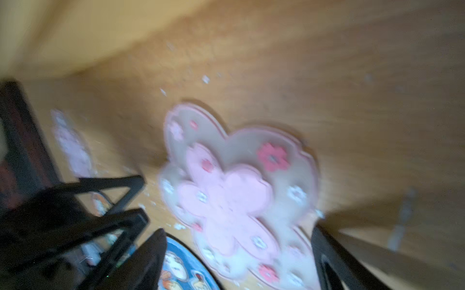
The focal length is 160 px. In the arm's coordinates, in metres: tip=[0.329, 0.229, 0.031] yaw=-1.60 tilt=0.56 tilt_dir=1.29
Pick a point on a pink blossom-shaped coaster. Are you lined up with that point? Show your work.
Pink blossom-shaped coaster: pixel (244, 190)
Where the gripper would land: (252, 210)
Offset right in the picture ~ -0.007 m
Offset up in the picture ~ 0.013 m
Picture right, in the arm's axes = (cos(yaw), sin(yaw)) = (cos(-1.60), sin(-1.60)) = (-0.029, -1.000)
Picture up, in the arm's axes = (-sin(yaw), cos(yaw)) = (1.000, -0.029)
Move = offset right * picture right + offset up * picture up = -0.007 * (-0.029, -1.000) + 0.013 * (1.000, -0.029) = (0.013, 0.007) m
Target = tip + move = (0.329, 0.229) + (0.013, 0.007) = (0.342, 0.236) m
Distance to move = sqrt(0.013**2 + 0.007**2) = 0.015 m
Lined up (within 0.02 m)? 0.015 < 0.02, so yes
